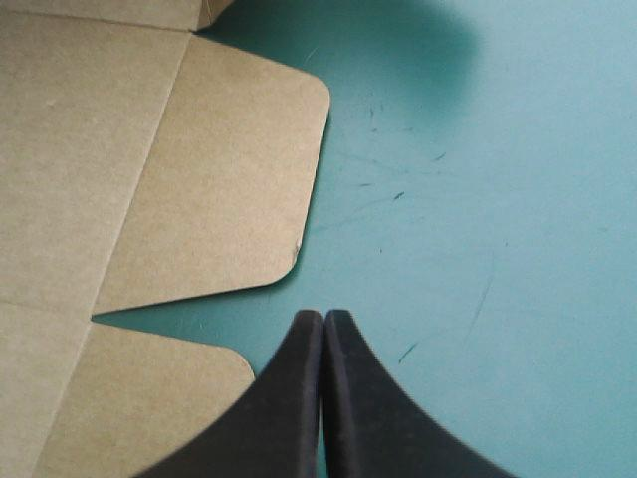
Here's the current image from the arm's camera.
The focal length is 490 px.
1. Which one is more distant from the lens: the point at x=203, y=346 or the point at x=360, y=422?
The point at x=203, y=346.
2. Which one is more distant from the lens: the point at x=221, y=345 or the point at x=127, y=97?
The point at x=127, y=97.
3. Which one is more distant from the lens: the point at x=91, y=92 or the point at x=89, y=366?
The point at x=91, y=92.
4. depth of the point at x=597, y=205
0.237 m, roughly.
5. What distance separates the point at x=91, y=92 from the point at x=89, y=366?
My estimate is 0.149 m.
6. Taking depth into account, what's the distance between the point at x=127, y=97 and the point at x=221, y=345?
Around 0.147 m.
